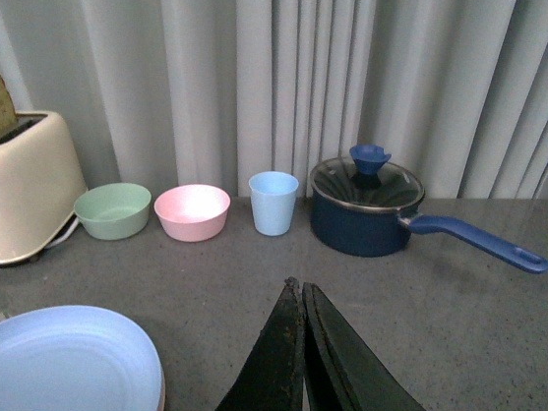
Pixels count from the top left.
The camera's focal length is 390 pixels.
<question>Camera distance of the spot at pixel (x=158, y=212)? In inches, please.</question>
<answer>23.3 inches.</answer>
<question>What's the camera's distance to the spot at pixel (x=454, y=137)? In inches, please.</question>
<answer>I'd estimate 26.4 inches.</answer>
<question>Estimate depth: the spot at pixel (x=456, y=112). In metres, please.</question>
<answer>The depth is 0.651 metres.</answer>
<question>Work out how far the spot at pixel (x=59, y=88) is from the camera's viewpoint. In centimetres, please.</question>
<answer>Its depth is about 62.3 centimetres.</answer>
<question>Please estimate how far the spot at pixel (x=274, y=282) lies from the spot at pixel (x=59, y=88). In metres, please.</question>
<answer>0.470 metres or so.</answer>
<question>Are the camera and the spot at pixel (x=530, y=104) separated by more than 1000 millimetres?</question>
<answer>nope</answer>
